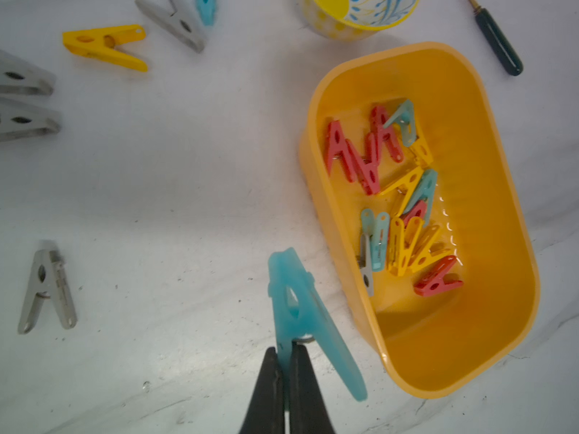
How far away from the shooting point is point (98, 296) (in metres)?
0.180

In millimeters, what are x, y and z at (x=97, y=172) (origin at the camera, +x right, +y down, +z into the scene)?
(-148, -32, 181)

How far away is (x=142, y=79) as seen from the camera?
0.628 feet

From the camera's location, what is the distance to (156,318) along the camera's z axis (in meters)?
0.191

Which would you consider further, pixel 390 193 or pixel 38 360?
pixel 390 193

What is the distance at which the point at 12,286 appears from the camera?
16.5 centimetres

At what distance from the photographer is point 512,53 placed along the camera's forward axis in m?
0.286

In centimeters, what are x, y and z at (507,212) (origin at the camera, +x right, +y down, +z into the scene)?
(19.0, -0.3, 22.1)

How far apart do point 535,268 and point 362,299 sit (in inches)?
6.47

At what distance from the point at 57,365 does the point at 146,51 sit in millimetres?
235

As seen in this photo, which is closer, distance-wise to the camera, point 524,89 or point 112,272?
point 112,272

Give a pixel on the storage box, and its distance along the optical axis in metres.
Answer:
(449, 338), 0.234 metres

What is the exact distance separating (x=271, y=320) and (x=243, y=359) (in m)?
0.039

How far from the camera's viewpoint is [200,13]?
202 millimetres

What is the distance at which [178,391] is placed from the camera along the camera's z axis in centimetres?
19.4

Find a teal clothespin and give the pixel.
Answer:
(315, 323)

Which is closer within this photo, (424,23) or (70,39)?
(70,39)

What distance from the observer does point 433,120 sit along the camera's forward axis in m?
0.249

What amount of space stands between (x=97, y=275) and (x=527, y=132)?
0.473 meters
